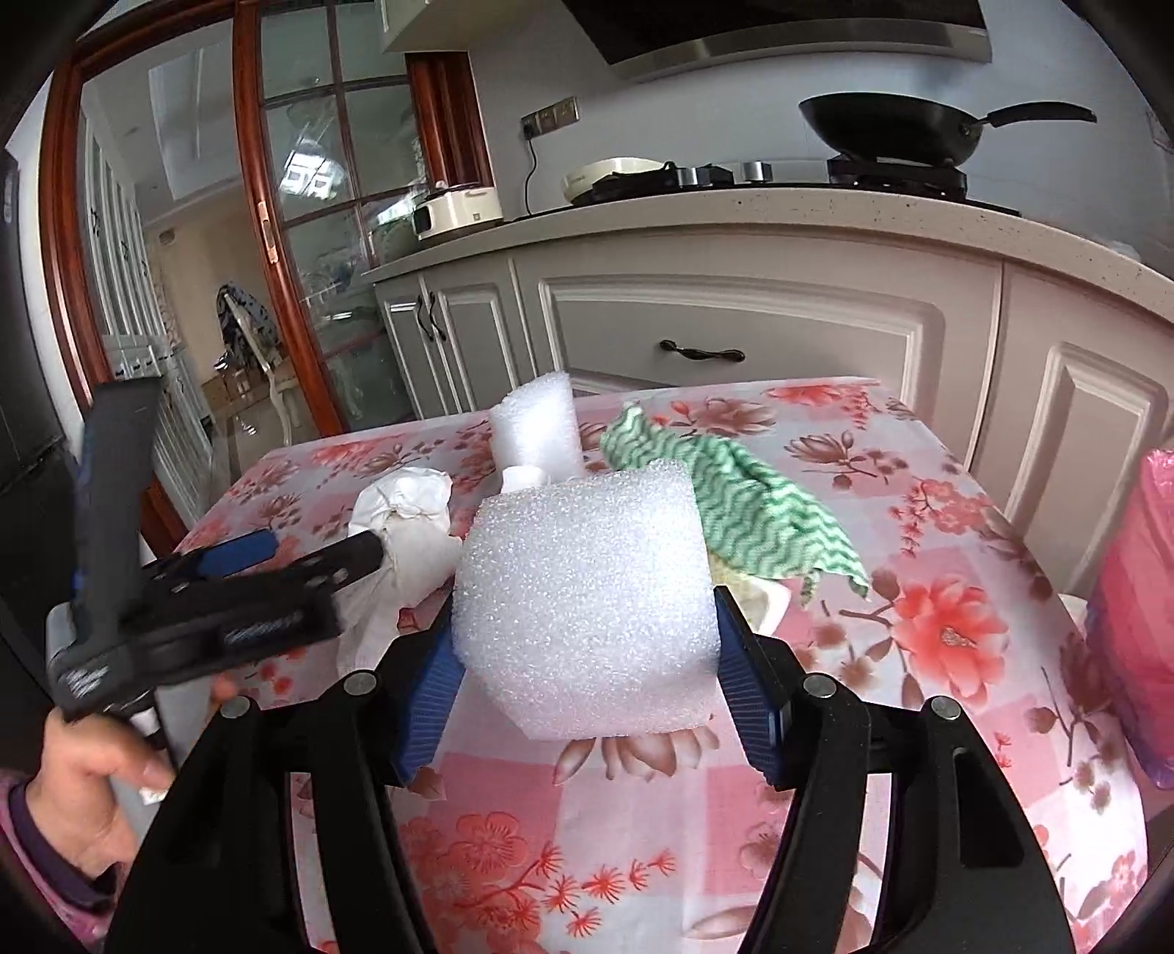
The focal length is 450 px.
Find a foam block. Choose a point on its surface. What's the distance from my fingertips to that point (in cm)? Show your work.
Where the fingertips would meet: pixel (594, 610), depth ≈ 12.9 cm
Foam block: pixel (536, 425), depth ≈ 27.5 cm
Ahead = object depth − fingertip depth = 27.5 − 12.9 = 14.6 cm
Right of the fingertips ≈ -3.4 cm
Down from the fingertips ≈ -7.3 cm
Total distance = √(ahead² + right² + down²) = √(14.6² + (-3.4)² + (-7.3)²) = 16.7 cm
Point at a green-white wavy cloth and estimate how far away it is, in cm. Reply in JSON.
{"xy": [764, 525], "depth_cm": 16.5}
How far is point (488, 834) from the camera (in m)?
0.14
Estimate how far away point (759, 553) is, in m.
0.16
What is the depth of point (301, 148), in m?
0.97
